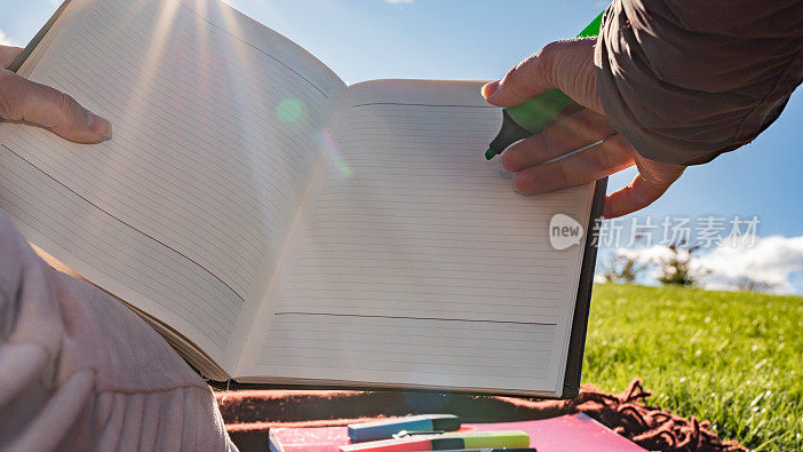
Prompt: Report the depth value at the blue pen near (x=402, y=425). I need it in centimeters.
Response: Its depth is about 53.7 cm.

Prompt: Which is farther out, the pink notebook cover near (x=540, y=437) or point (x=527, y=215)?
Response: That would be the pink notebook cover near (x=540, y=437).

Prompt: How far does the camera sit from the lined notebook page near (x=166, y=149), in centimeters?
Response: Maybe 45.8 cm.

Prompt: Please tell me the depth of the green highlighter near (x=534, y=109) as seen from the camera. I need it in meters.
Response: Roughly 0.467 m.

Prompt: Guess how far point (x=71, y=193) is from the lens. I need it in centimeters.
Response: About 41.9 cm from the camera.

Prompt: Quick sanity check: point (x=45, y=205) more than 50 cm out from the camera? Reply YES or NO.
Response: NO

